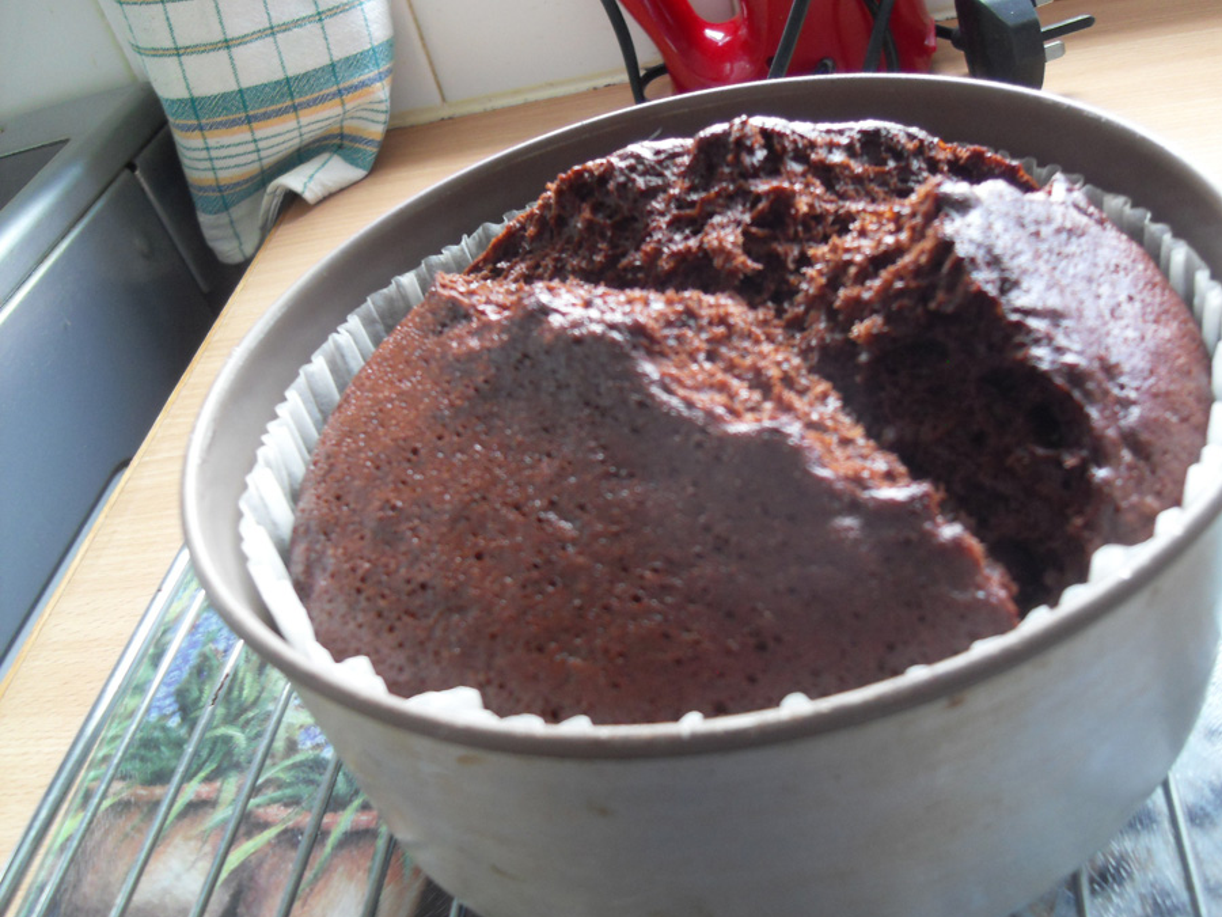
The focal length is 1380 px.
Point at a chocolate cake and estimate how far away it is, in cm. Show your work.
Location: (748, 424)
Edges: (291, 549), (1184, 314)
Apparent span = √((1184 − 291)² + (549 − 314)²) = 923 px
True span ≈ 18.0 cm
Distance = focal length × true span ÷ apparent span = 1380 × 18.0 ÷ 923 = 26.9 cm
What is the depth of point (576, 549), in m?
0.256
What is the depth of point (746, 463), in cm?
25.2
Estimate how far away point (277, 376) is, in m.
0.333
